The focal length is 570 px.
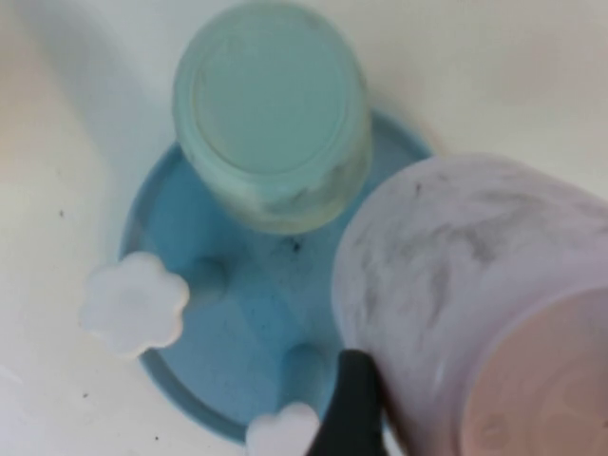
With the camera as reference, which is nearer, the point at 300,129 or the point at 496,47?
the point at 300,129

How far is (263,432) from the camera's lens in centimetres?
18.6

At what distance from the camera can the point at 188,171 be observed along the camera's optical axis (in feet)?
1.073

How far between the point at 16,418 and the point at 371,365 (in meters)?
0.294

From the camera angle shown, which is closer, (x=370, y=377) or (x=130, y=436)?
(x=370, y=377)

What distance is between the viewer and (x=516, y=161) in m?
0.322

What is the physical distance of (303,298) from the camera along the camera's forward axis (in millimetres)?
326

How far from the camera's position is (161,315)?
0.180 m

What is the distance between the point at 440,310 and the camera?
98 millimetres

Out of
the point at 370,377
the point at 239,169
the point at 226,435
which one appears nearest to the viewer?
the point at 370,377

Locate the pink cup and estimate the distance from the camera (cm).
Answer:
[456,286], 9.8 cm

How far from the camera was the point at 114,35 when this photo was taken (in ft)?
1.084

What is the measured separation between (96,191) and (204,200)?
0.205ft

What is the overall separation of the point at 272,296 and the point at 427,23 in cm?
17.8

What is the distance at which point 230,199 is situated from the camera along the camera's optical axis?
0.619 feet

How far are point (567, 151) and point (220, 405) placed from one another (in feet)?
0.787

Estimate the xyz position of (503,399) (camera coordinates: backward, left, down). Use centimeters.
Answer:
(-9.1, -3.2, 2.5)

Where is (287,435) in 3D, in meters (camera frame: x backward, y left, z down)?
(-0.186, 0.005, 0.063)
